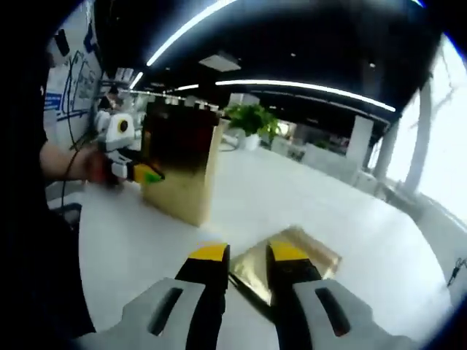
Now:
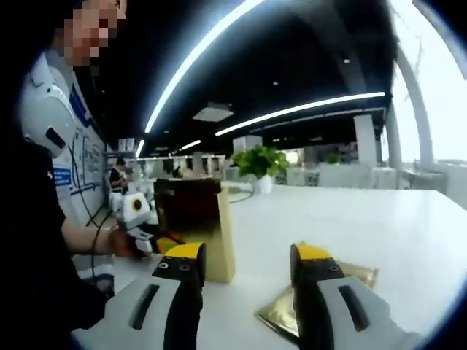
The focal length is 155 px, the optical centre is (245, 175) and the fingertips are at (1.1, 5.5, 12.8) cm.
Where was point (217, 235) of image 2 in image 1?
[200, 176]
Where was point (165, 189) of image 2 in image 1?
[159, 111]
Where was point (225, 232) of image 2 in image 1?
[208, 174]
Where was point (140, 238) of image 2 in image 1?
[117, 162]
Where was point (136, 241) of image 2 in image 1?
[112, 165]
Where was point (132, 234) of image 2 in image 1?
[110, 157]
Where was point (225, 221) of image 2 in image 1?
[212, 163]
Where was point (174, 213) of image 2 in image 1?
[160, 140]
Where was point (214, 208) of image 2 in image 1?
[206, 142]
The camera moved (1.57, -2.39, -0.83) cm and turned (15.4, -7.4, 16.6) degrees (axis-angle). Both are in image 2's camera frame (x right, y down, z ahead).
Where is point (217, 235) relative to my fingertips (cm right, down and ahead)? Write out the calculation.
In image 1: (200, 176)
Lens distortion: small
With the camera's turn undone = (200, 176) rotated by (-15.4, 7.4, -16.6) degrees = (228, 228)
Shift in x = 228 - 217 = 11 px
Pixels from centre = 228 - 245 = -17 px
Depth = (focal length × move right - pixels from centre × move ahead) / shift = (155 × 1.57 - (-17) × (-0.83)) / 11 = (243.35 - 14.11) / 11 = 229.24 / 11 = 20.8 cm
Right of the camera ≈ -4.0 cm
Down from the camera ≈ 8.7 cm
Offset = (right, down, depth) - fingertips = (-4.0, 8.7, 20.8) - (1.1, 5.5, 12.8) = (-5.1, 3.2, 8.0) cm
Between the fingers? no
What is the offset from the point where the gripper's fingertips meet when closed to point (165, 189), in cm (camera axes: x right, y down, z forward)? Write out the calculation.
In image 1: (159, 111)
Lens distortion: too large to triangulate
Depth by eye ≈ 21.8 cm
Right of the camera ≈ -12.5 cm
Down from the camera ≈ 2.2 cm
Offset = (right, down, depth) - fingertips = (-12.5, 2.2, 21.8) - (1.1, 5.5, 12.8) = (-13.6, -3.3, 9.0) cm
Between the fingers? no
